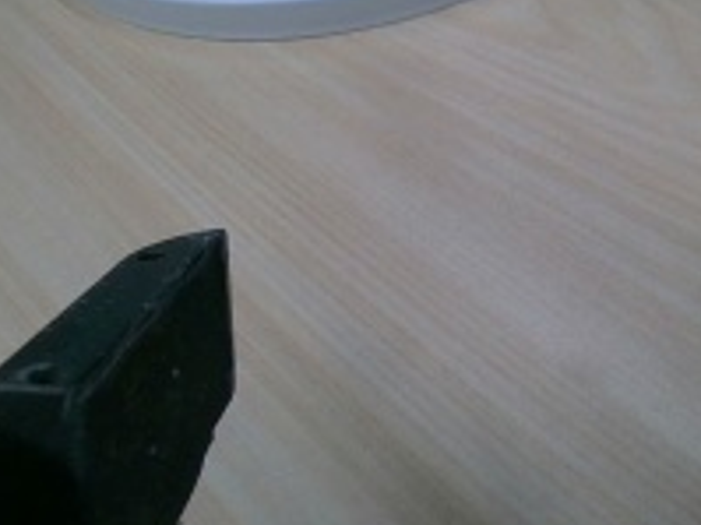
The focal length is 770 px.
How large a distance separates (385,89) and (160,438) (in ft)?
0.412

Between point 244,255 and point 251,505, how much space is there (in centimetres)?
5.3

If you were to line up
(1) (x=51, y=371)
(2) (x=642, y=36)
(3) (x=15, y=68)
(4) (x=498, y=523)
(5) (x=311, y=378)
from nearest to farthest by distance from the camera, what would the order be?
(1) (x=51, y=371) → (4) (x=498, y=523) → (5) (x=311, y=378) → (2) (x=642, y=36) → (3) (x=15, y=68)

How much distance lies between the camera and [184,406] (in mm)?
82

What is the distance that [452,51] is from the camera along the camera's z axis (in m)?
0.187

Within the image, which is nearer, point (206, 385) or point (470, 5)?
point (206, 385)

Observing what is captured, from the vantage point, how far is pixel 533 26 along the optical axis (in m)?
0.187

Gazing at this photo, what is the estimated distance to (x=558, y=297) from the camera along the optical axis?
14.4cm

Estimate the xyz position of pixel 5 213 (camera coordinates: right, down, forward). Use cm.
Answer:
(-7.9, -1.2, 18.7)

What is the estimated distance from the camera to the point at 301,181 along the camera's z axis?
174 millimetres

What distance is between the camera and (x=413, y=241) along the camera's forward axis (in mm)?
159

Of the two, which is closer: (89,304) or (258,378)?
(89,304)

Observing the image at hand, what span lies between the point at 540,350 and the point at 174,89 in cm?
11.7

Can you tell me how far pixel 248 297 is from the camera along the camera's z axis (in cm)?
16.0

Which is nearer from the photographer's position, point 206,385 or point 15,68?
point 206,385

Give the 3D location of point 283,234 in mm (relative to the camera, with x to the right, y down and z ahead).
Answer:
(-14, -6, 167)

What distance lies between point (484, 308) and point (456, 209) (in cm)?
2.5

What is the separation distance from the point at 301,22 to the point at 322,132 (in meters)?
0.036

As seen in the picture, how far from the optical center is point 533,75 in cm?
17.7

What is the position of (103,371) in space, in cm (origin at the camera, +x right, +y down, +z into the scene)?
(-2.0, 0.9, 6.7)

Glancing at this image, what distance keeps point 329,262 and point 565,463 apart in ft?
0.203

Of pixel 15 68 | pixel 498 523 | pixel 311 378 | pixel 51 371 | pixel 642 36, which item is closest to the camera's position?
pixel 51 371

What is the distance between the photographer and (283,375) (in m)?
0.148
